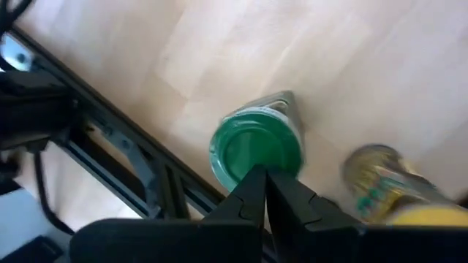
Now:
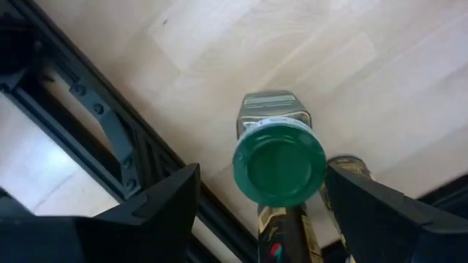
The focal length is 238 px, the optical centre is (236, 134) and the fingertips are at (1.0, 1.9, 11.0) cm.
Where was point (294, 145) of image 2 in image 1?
[262, 130]
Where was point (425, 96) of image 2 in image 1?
[445, 56]
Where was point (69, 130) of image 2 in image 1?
[107, 168]
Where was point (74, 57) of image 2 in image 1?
[102, 106]
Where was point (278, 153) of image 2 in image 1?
[248, 141]
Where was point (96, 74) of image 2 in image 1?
[120, 116]
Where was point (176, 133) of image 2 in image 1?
[194, 154]
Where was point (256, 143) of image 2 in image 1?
[226, 136]
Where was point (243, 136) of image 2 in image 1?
[216, 131]
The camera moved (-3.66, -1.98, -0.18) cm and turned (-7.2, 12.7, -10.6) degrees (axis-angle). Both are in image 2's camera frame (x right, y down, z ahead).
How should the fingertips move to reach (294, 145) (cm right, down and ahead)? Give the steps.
In image 1: (262, 130)
Lens distortion: small
Without the rotation = (262, 130) rotated by (7.2, -12.7, 10.6) degrees = (212, 100)
Parallax in x = 212 - 294 = -82 px
Pixels from centre = 212 - 236 = -24 px
Depth = (focal length · move right - pixels from centre · move ahead) / parallax = (238 · (-3.66) - (-24) · (-0.18)) / (-82) = (-871.08 - 4.32) / (-82) = -875.4 / (-82) = 10.7 cm
Right of the camera = (x - centre x) · depth / focal length = (294 - 236) · 10.7 / 238 = 2.6 cm
Down from the camera = (y - centre y) · depth / focal length = (145 - 134) · 10.7 / 238 = 0.5 cm
From the fingertips = (right, down, depth) - fingertips = (2.6, 0.5, 10.7) - (1.0, 1.9, 11.0) = (1.6, -1.4, -0.3) cm
Between the fingers? maybe
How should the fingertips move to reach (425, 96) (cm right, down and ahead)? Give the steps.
In image 1: (445, 56)
Lens distortion: small
Without the rotation = (445, 56) rotated by (7.2, -12.7, 10.6) degrees = (383, 68)
Parallax in x = 383 - 425 = -42 px
Pixels from centre = 383 - 236 = 147 px
Depth = (focal length · move right - pixels from centre · move ahead) / parallax = (238 · (-3.66) - 147 · (-0.18)) / (-42) = (-871.08 - (-26.46)) / (-42) = -844.62 / (-42) = 20.1 cm
Right of the camera ≈ 16.2 cm
Down from the camera ≈ -3.3 cm
From the fingertips = (right, down, depth) - fingertips = (16.2, -3.3, 20.1) - (1.0, 1.9, 11.0) = (15.2, -5.2, 9.1) cm
Between the fingers? no
